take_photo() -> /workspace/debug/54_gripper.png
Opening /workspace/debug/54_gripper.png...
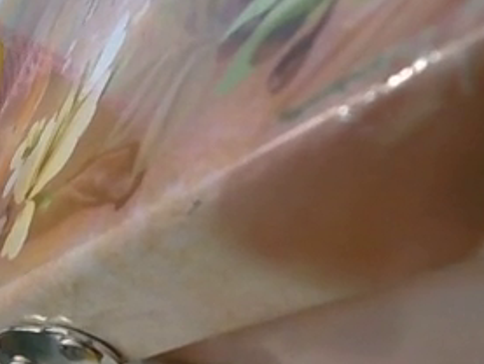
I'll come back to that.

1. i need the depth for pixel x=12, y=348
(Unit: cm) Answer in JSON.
{"estimate_cm": 7.7}
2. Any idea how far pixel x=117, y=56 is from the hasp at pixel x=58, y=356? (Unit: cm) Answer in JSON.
{"estimate_cm": 3.5}
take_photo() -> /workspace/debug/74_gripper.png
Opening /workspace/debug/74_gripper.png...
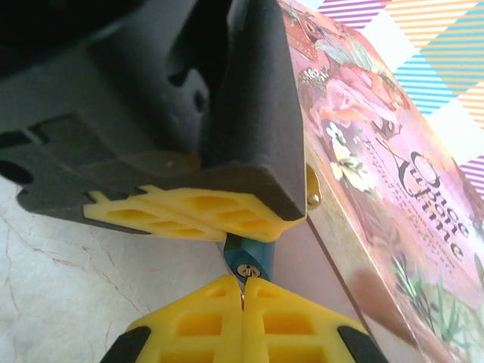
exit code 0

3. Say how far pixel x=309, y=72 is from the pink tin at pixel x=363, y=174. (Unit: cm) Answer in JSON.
{"estimate_cm": 6.1}
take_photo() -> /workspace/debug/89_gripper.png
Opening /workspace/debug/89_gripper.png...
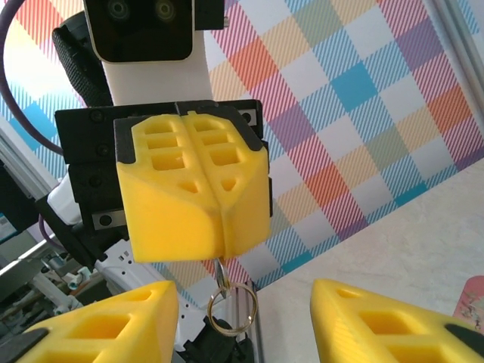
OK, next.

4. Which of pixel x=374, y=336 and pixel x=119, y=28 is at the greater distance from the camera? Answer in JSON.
{"estimate": "pixel x=119, y=28"}
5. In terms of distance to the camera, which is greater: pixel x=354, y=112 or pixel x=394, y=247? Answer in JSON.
{"estimate": "pixel x=354, y=112"}
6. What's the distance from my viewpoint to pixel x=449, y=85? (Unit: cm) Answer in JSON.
{"estimate_cm": 71.1}
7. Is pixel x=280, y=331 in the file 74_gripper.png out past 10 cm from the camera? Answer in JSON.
{"estimate": false}
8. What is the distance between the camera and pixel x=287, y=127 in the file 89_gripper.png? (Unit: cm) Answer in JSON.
{"estimate_cm": 72.2}
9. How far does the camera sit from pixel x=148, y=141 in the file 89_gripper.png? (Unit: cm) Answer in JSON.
{"estimate_cm": 10.4}
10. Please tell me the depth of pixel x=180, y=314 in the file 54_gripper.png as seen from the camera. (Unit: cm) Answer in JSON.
{"estimate_cm": 6.4}
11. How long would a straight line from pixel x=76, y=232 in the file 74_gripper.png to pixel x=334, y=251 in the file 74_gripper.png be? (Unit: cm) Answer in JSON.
{"estimate_cm": 11.4}
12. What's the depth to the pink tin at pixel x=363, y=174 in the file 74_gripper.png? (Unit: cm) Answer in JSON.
{"estimate_cm": 13.4}
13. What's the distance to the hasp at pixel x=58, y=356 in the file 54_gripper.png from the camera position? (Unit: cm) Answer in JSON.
{"estimate_cm": 7.6}
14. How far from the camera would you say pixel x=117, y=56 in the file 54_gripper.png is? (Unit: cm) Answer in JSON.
{"estimate_cm": 8.2}
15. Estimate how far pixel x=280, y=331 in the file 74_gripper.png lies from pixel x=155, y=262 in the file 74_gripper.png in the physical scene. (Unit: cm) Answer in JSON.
{"estimate_cm": 9.3}
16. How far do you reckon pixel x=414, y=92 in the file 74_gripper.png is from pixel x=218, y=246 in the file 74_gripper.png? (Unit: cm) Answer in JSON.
{"estimate_cm": 43.0}
